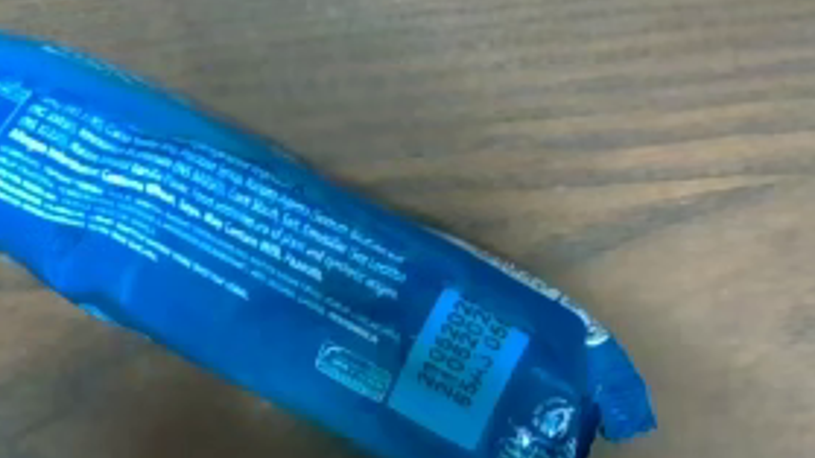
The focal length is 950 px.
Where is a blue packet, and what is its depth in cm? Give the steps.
Position in the image: (162, 217)
Edge pixels: (156, 340), (260, 141)
Size in pixels = sqrt((260 - 156)^2 + (340 - 141)^2) = 225 px
Real size ≈ 4.3 cm
Distance from the camera = focal length * real size / size in pixels = 950 * 4.3 / 225 = 18.2 cm
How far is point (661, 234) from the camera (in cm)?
21.6
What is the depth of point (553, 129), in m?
0.227
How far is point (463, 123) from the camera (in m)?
0.228
